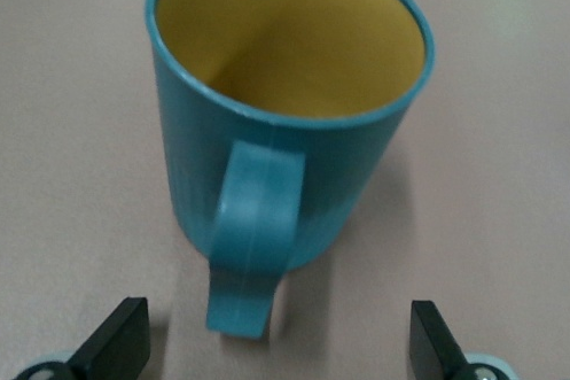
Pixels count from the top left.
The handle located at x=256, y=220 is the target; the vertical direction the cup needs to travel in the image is down.
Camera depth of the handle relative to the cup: closer.
